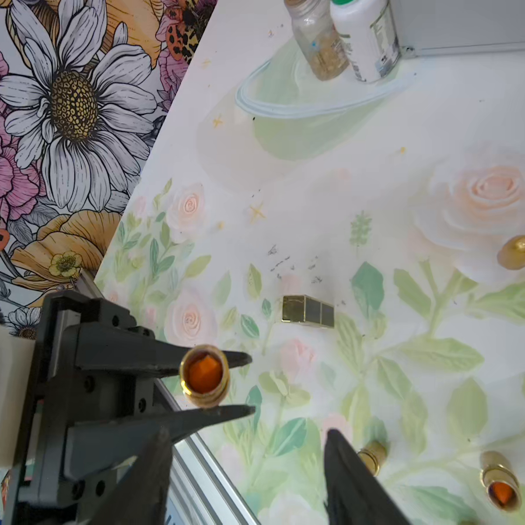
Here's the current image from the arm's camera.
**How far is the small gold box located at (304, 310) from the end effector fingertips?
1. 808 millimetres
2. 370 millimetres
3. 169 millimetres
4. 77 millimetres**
3.

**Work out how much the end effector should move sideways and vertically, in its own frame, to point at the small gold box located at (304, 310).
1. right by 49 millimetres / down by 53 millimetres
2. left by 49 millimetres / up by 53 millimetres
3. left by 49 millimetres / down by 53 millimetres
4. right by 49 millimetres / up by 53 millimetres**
1.

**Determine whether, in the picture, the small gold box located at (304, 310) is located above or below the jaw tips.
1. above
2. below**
1.

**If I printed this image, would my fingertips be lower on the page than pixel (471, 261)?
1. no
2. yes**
2.

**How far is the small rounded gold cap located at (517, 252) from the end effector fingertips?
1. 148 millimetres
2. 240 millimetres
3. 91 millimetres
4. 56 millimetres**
2.

